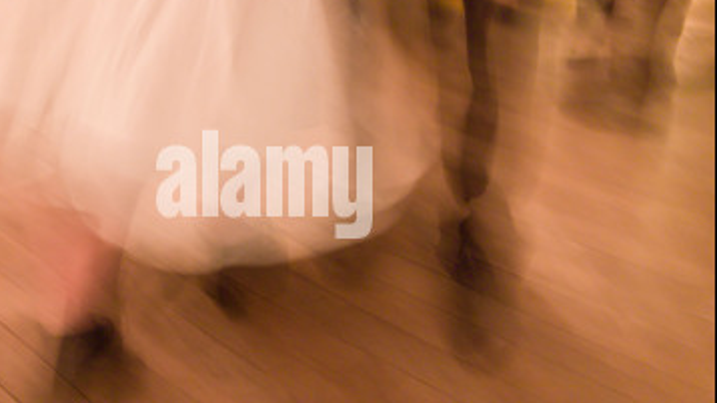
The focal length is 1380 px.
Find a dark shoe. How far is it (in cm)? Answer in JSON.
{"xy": [85, 347], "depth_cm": 228.6}
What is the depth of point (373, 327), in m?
2.35
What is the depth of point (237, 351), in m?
2.29
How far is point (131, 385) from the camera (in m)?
2.23
